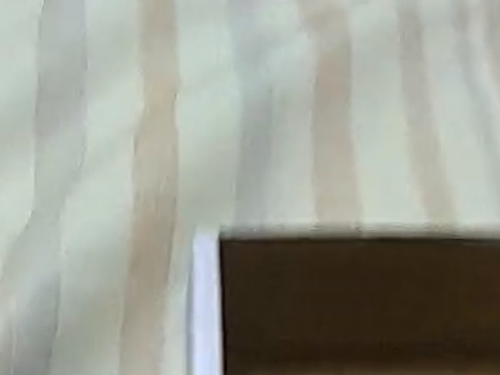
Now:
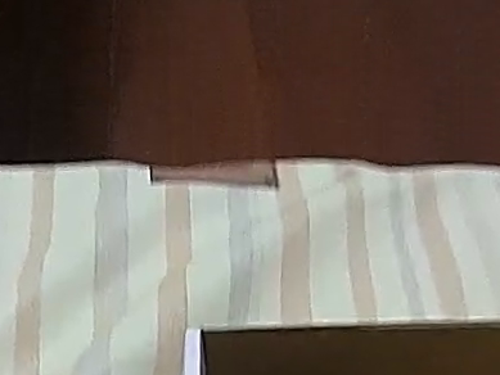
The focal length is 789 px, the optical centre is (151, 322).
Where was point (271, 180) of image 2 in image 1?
out of view
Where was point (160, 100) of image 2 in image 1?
out of view
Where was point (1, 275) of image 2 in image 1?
out of view
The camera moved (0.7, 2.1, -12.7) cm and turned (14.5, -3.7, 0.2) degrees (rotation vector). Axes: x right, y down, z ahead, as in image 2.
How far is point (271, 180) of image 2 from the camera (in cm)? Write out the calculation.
In image 1: out of view, so can't triangulate
Depth ≈ 44.8 cm
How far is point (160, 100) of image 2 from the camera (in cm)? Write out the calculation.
In image 1: out of view, so can't triangulate
Depth ≈ 126.1 cm
